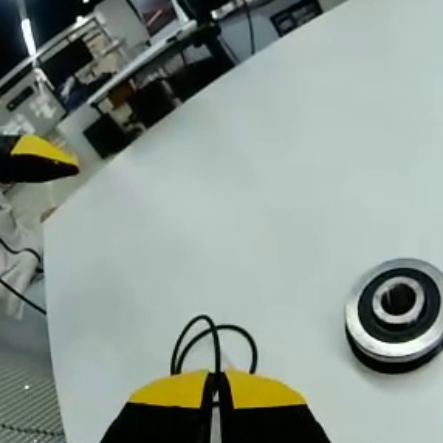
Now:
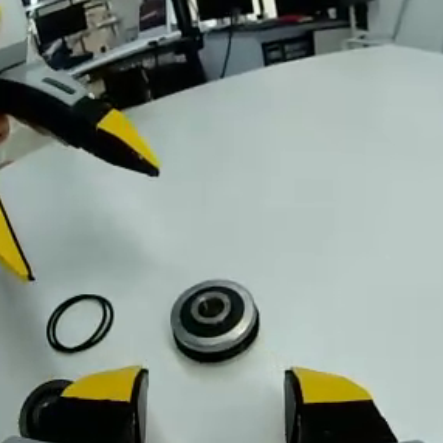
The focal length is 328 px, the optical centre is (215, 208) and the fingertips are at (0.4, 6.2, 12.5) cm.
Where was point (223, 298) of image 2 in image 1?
[408, 282]
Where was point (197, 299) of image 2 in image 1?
[378, 290]
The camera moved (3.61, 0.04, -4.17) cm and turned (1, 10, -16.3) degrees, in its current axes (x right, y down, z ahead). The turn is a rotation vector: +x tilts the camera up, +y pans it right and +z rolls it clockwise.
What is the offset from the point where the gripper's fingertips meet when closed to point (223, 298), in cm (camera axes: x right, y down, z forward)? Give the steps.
In image 1: (408, 282)
Lens distortion: too large to triangulate
Estimated depth ~ 15.4 cm
Right of the camera = (x - centre x) * depth / focal length = (223 - 215) * 15.4 / 328 = 0.4 cm
Down from the camera = (y - centre y) * depth / focal length = (298 - 208) * 15.4 / 328 = 4.2 cm
From the fingertips = (right, down, depth) - fingertips = (0.4, 4.2, 15.4) - (0.4, 6.2, 12.5) = (0.0, -2.0, 2.9) cm
Between the fingers? no
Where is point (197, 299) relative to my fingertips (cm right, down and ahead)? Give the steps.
In image 1: (378, 290)
Lens distortion: too large to triangulate
Estimated depth ~ 15.7 cm
Right of the camera = (x - centre x) * depth / focal length = (197 - 215) * 15.7 / 328 = -0.9 cm
Down from the camera = (y - centre y) * depth / focal length = (299 - 208) * 15.7 / 328 = 4.4 cm
From the fingertips = (right, down, depth) - fingertips = (-0.9, 4.4, 15.7) - (0.4, 6.2, 12.5) = (-1.3, -1.8, 3.2) cm
Between the fingers? no
